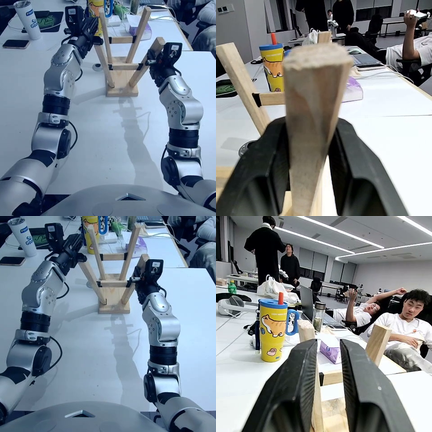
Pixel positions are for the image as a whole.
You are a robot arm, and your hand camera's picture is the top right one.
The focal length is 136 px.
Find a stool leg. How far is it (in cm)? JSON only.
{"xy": [309, 90], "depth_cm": 5.8}
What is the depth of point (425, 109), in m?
0.396
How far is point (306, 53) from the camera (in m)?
0.061
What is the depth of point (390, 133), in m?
0.330
